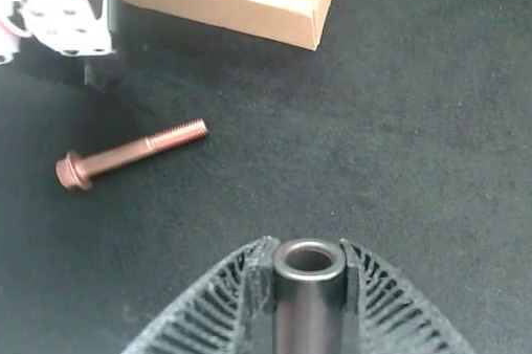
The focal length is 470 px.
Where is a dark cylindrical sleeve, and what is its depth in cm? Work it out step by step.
Pixel: (307, 316)
Endpoints: (273, 315), (342, 315)
Span in pixels = 342 - 273 = 69 px
Actual span ≈ 1.8 cm
Distance from the camera = focal length * actual span / span in pixels = 470 * 1.8 / 69 = 12.3 cm
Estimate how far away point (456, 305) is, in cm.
24.0
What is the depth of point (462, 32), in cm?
26.1
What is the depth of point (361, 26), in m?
0.261
